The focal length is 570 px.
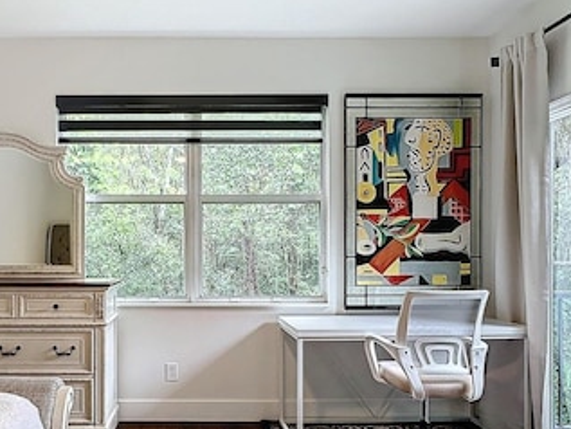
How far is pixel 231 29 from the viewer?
11.9ft

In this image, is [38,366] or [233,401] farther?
[233,401]

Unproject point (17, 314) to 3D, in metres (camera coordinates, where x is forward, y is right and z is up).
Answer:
(2.99, -1.52, -0.56)

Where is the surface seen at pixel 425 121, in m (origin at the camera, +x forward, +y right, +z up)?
(3.92, 0.89, 0.59)

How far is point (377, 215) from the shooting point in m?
3.83

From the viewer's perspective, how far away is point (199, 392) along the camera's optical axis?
3628 mm

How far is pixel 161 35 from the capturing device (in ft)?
12.0

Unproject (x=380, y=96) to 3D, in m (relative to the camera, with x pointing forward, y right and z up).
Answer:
(3.90, 0.60, 0.76)

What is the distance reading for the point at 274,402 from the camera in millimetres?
3702

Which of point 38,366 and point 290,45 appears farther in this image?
point 290,45

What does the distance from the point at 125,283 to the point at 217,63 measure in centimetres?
158

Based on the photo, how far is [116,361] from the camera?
3.51 m

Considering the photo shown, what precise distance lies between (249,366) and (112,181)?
5.02ft

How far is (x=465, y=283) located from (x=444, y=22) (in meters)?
1.65

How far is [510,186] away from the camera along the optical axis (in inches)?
139

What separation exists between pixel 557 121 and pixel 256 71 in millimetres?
1771

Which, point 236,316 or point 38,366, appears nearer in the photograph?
point 38,366

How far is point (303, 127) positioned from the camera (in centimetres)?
387

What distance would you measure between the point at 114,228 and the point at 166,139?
2.24 feet

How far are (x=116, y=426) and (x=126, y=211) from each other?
139cm

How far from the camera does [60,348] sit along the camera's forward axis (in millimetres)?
3017
